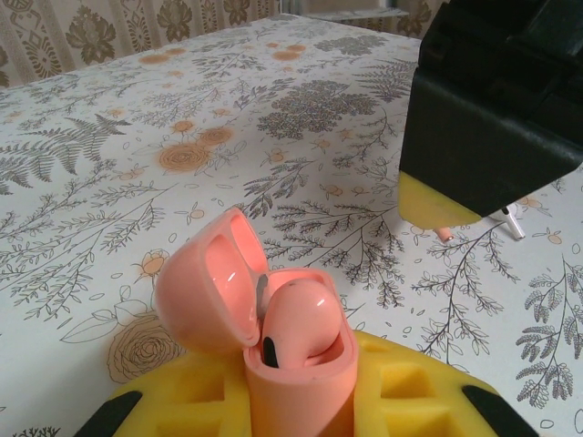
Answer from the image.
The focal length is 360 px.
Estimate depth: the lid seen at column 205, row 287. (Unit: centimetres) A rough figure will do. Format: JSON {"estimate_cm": 5}
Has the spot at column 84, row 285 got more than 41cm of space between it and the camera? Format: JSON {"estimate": false}
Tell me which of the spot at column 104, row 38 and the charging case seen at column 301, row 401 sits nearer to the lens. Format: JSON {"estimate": "charging case seen at column 301, row 401"}
